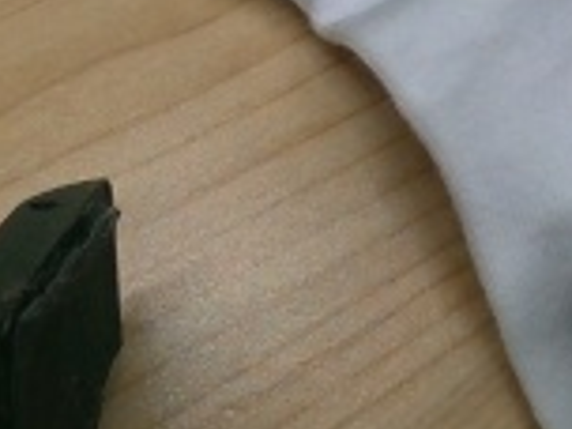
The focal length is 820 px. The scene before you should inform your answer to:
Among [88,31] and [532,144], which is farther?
[88,31]

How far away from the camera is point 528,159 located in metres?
0.101

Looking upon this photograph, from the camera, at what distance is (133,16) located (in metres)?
0.133

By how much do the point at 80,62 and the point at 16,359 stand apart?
0.244 feet

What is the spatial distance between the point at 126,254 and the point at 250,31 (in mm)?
44

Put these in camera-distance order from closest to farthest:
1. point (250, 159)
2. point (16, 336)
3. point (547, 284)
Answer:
point (16, 336)
point (547, 284)
point (250, 159)

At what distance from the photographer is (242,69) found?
0.423 feet

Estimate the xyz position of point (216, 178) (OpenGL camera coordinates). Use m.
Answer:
(-0.010, 0.005, -0.119)

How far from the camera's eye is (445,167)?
10.7cm

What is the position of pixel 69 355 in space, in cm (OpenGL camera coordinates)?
(-2.0, -1.3, -7.6)

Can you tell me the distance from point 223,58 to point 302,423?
59 millimetres

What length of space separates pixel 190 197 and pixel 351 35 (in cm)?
3.5

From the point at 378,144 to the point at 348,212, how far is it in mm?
13

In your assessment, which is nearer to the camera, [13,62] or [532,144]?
[532,144]

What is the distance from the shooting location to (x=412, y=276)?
0.369ft

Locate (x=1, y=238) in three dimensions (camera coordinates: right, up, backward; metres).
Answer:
(-0.027, -0.002, -0.077)

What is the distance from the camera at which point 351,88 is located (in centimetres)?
12.8

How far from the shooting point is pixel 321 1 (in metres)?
0.130

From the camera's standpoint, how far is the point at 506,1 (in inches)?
4.54

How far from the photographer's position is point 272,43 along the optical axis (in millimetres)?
132

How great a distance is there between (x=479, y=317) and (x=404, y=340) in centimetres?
1.0

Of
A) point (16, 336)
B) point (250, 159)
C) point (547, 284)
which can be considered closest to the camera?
point (16, 336)

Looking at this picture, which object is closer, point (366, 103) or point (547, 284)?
point (547, 284)
